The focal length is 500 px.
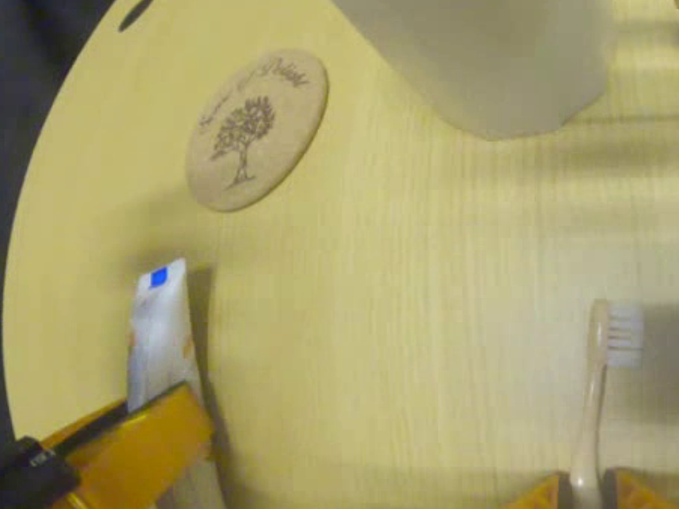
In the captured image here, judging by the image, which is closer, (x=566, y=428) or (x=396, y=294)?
(x=566, y=428)

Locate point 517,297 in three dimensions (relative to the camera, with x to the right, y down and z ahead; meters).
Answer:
(0.057, 0.016, 0.148)

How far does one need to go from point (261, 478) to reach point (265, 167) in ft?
0.50

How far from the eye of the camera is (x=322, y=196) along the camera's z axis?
8.02 inches

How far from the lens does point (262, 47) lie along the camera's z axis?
0.863 feet

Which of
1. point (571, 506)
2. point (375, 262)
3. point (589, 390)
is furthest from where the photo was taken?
point (375, 262)

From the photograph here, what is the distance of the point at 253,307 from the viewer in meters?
0.21

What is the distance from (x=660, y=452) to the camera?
111 millimetres

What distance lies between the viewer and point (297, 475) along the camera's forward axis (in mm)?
184

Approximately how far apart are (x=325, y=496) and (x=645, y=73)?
224mm

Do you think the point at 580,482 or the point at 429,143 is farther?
the point at 429,143

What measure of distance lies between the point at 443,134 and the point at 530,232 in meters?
0.06

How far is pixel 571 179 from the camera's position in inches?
5.78

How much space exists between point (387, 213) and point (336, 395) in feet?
0.26

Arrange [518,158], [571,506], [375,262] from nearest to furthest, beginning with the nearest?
[571,506], [518,158], [375,262]

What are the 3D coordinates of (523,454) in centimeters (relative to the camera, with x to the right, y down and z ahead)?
(5.3, 7.4, 13.5)

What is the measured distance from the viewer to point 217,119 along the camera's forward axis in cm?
26.1

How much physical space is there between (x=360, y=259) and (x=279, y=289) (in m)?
0.04

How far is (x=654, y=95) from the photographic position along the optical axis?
13.7cm

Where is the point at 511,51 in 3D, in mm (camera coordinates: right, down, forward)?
(41, -64, 117)

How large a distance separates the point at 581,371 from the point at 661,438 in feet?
0.12

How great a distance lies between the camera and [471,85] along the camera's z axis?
0.440 feet

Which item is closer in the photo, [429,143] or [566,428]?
[566,428]
